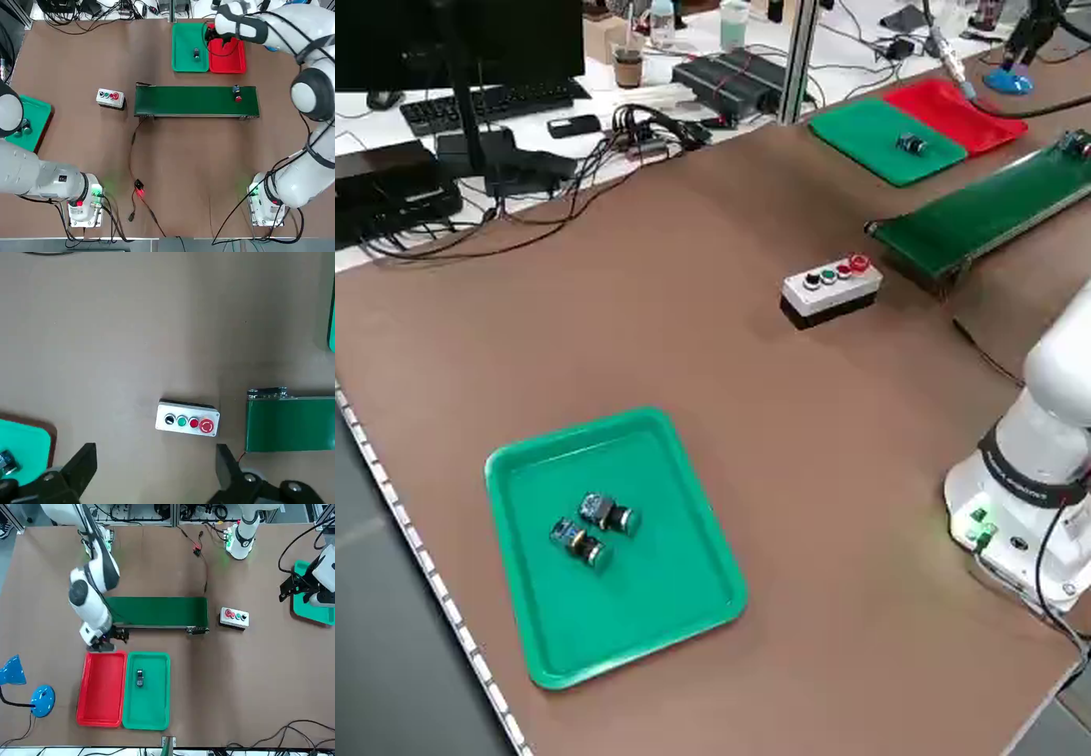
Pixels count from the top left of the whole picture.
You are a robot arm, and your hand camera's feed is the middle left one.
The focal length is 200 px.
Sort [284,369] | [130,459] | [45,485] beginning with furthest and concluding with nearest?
[130,459] > [284,369] > [45,485]

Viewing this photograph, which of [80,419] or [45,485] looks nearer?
[45,485]

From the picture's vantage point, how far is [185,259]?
554 mm

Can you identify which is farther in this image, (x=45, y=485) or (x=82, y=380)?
(x=82, y=380)

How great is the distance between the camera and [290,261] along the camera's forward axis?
557 millimetres

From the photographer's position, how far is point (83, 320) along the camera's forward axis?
0.578 meters

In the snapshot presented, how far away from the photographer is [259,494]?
3.41 inches

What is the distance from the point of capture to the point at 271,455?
64.6 centimetres

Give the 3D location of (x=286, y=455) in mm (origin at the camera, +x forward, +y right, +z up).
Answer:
(646, 379, -239)

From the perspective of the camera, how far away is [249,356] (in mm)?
598

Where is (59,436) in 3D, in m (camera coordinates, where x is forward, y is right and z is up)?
(0.631, -0.341, -0.174)

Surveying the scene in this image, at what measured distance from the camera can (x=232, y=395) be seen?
615mm

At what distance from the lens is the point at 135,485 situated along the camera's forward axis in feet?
2.163

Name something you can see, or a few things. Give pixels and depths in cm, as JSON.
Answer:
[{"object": "control box", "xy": [187, 421], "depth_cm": 54.8}]

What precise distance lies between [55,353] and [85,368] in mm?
95

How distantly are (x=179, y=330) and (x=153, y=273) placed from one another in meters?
0.171

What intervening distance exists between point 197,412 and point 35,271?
1.933 feet

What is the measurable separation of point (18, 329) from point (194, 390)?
53.9 cm
